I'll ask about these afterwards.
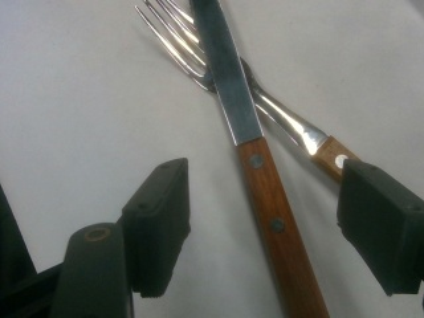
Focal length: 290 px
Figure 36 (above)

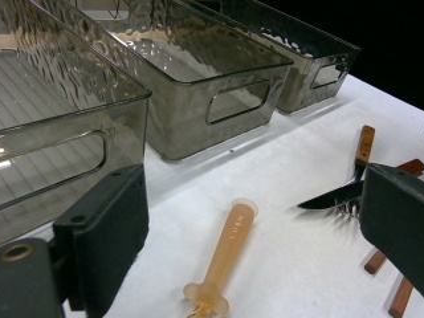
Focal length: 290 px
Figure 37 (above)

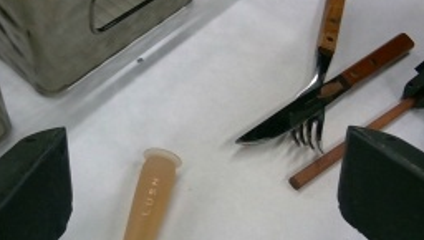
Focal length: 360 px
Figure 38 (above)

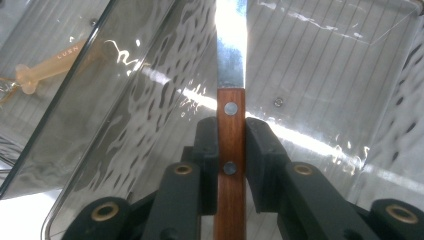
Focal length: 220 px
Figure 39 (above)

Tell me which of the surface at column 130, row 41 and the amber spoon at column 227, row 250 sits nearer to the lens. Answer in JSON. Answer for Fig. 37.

{"result": "amber spoon at column 227, row 250"}

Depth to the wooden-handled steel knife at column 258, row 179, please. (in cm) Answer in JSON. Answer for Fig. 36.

{"result_cm": 11.7}

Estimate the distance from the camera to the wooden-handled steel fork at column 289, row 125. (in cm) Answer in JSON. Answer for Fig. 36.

{"result_cm": 12.5}

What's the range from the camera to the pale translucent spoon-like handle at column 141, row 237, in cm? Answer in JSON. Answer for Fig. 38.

{"result_cm": 16.6}

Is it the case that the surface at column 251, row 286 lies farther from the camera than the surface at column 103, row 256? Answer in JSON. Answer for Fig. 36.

{"result": true}

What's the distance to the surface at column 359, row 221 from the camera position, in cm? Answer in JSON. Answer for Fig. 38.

{"result_cm": 9.3}

